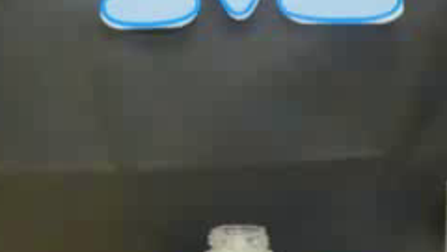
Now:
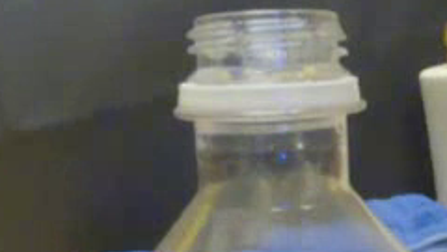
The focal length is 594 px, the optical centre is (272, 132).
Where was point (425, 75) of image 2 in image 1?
out of view
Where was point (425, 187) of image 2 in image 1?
out of view
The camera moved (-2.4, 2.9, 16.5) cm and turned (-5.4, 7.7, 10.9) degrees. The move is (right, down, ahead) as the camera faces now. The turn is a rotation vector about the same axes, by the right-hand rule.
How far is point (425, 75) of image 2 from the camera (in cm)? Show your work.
In image 1: out of view, so can't triangulate
Depth ≈ 58.3 cm
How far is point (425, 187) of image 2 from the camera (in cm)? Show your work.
In image 1: out of view, so can't triangulate
Depth ≈ 61.0 cm
